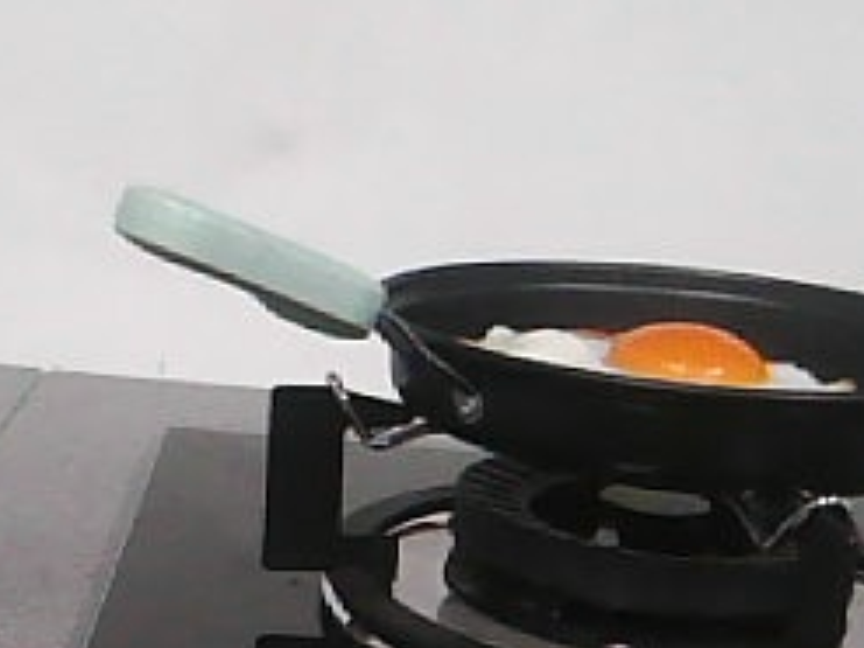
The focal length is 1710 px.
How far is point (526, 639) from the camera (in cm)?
43.0
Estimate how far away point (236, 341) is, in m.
0.724
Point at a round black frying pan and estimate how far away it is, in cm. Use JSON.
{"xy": [568, 422], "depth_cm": 38.3}
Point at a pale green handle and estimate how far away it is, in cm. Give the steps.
Position in the image: (309, 288)
Endpoints: (116, 208), (381, 318)
Span in pixels = √((381 - 116)² + (318 - 208)²) = 287 px
Real span ≈ 6.4 cm
Depth = focal length × real span / span in pixels = 1710 × 6.4 / 287 = 38.1 cm
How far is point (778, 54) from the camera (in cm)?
68.9
